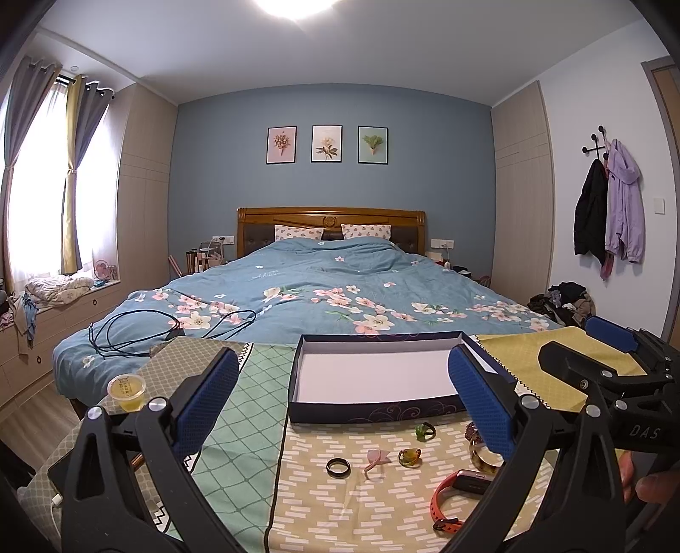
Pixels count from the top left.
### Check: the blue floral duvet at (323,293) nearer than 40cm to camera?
Nope.

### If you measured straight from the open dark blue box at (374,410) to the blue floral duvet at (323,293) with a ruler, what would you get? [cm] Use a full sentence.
The distance of the open dark blue box at (374,410) from the blue floral duvet at (323,293) is about 68.0cm.

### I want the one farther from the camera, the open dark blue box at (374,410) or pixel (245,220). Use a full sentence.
Between the open dark blue box at (374,410) and pixel (245,220), the one lying at greater depth is pixel (245,220).

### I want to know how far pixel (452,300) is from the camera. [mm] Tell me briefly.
The range from the camera to pixel (452,300) is 1076mm.

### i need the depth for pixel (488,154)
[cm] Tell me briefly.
The camera is separated from pixel (488,154) by 233.8cm.

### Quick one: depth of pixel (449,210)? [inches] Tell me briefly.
From the viewpoint of this photo, pixel (449,210) is 96.8in away.

